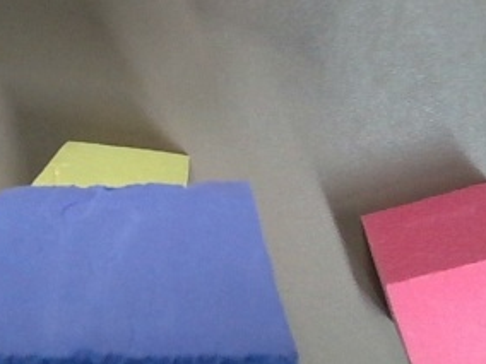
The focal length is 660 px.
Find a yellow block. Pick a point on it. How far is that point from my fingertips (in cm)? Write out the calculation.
Where the fingertips would meet: at (128, 349), depth ≈ 16.4 cm
Yellow block: at (82, 164), depth ≈ 28.3 cm
Ahead = object depth − fingertip depth = 28.3 − 16.4 = 11.9 cm
Right of the fingertips ≈ -2.7 cm
Down from the fingertips ≈ -3.6 cm
Total distance = √(ahead² + right² + down²) = √(11.9² + (-2.7)² + (-3.6)²) = 12.7 cm
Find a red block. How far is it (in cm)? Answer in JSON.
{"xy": [466, 272], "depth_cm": 24.3}
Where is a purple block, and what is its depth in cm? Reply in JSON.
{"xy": [101, 358], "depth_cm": 10.0}
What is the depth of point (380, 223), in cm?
29.2
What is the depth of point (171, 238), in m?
0.13
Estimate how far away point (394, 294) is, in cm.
24.8
